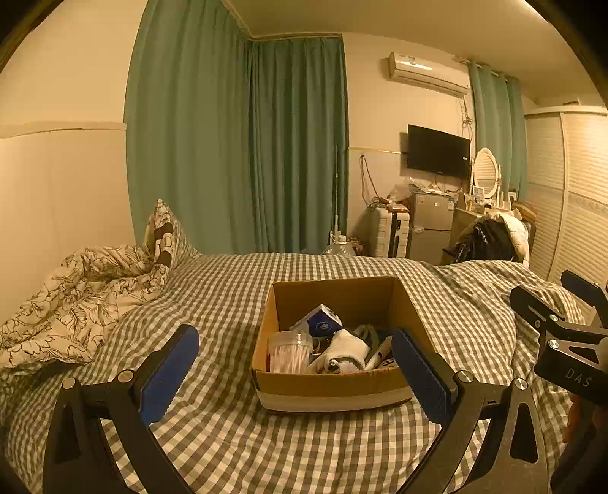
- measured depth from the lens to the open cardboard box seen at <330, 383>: 0.2 meters.
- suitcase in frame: YES.
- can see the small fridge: YES.
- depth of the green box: Not visible.
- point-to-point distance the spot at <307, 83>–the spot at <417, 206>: 1.5 meters.
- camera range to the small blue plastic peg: Not in view.
